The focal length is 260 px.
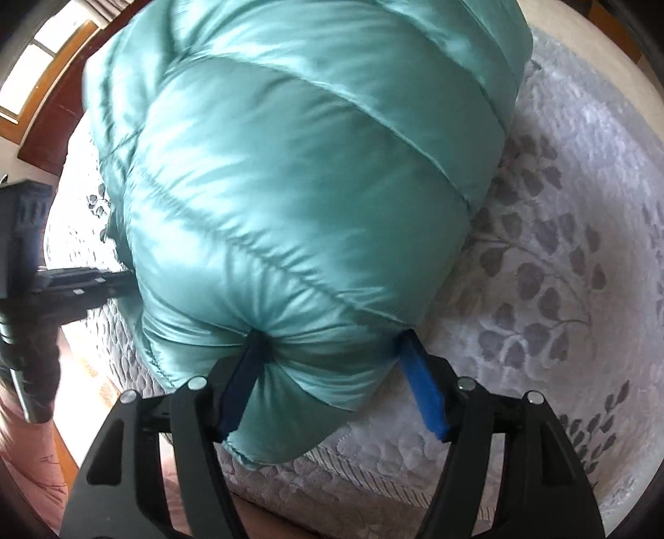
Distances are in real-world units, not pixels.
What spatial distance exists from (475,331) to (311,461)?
0.20m

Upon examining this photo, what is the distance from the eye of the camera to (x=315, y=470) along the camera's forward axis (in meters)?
0.20

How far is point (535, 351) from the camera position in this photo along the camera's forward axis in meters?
0.15

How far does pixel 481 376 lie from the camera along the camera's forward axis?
16.2cm

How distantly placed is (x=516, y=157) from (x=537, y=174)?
2.8 cm

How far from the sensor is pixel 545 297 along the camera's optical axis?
0.16m

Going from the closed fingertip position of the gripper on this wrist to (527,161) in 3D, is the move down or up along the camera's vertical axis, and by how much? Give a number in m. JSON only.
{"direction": "up", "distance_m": 0.140}

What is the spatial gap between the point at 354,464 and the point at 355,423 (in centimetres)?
5.5

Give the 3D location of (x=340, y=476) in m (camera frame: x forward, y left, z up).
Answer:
(0.196, -0.011, -0.209)

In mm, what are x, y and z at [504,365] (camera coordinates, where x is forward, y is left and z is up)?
(159, -140, -76)

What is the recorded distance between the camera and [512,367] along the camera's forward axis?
0.16 m

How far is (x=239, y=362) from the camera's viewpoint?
0.269 ft

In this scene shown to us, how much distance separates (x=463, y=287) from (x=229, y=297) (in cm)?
16.2

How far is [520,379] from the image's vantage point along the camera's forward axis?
15.4 cm

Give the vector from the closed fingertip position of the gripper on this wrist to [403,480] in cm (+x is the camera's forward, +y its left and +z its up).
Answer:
(4.1, -6.7, -16.0)

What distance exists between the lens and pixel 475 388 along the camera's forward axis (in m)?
0.07

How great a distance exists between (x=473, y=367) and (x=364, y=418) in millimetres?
99

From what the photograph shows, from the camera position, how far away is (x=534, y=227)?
0.540ft

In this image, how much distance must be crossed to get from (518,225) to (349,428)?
0.23 m

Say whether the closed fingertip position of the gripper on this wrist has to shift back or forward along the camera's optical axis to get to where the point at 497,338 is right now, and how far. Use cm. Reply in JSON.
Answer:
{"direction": "forward", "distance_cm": 3.5}

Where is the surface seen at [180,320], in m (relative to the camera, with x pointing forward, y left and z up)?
(0.108, 0.073, -0.024)

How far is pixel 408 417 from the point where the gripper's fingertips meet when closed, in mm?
114
